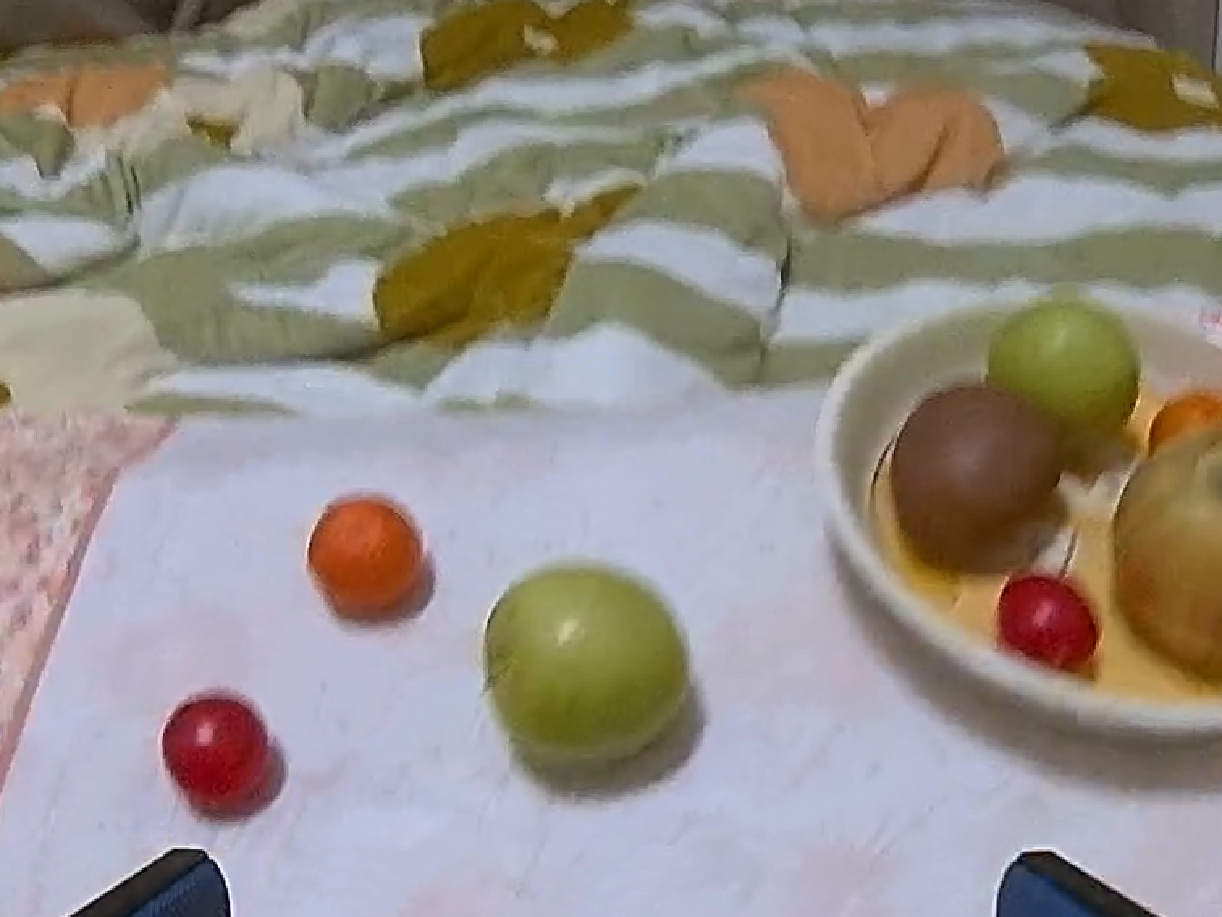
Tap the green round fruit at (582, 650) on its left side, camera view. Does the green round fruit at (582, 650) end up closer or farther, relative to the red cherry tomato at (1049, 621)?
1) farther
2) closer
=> 2
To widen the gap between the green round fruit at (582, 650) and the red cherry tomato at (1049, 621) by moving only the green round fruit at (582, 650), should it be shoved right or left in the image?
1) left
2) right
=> 1
